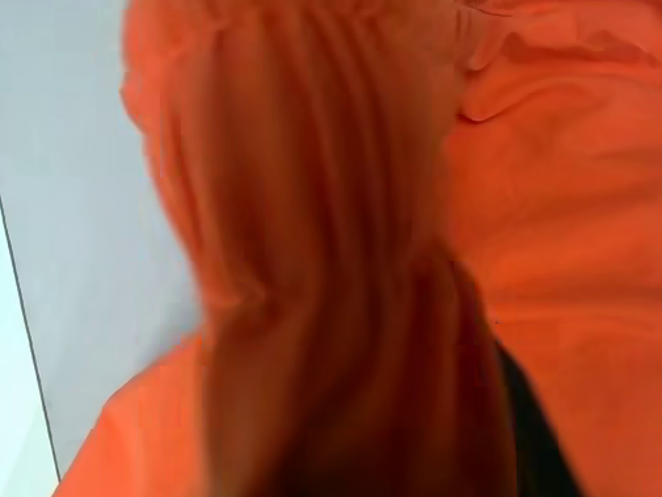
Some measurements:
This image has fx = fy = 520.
(1) Pick the farther one: the point at (342,450) or the point at (593,433).
Options: the point at (593,433) | the point at (342,450)
Solution: the point at (593,433)
(2) So how far away from us is the point at (68,384) in this picture?
Options: 0.133 meters | 0.067 meters | 0.523 meters | 0.264 meters
Solution: 0.264 meters
(3) Quick check: how far is the point at (484,142) from the point at (41,89)?
Options: 0.156 meters | 0.253 meters | 0.409 meters
Solution: 0.253 meters
(4) In three-dimensional space, how far apart are the point at (68,384) and the point at (593,433)?
Options: 0.127 meters | 0.067 meters | 0.240 meters
Solution: 0.240 meters
(5) The point at (484,142) is less than 0.31 meters from camera, true?
Options: Yes | No
Solution: Yes
